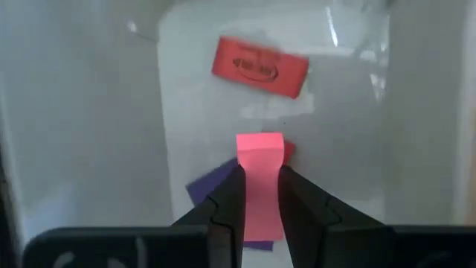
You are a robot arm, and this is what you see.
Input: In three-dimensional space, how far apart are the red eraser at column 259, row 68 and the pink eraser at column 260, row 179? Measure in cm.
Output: 6 centimeters or so.
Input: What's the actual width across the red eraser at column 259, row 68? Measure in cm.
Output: I'd say 2 centimeters.
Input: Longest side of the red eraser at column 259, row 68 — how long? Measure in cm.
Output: Estimated 5 centimeters.
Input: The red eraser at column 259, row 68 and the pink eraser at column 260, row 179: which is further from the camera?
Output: The red eraser lies farther out.
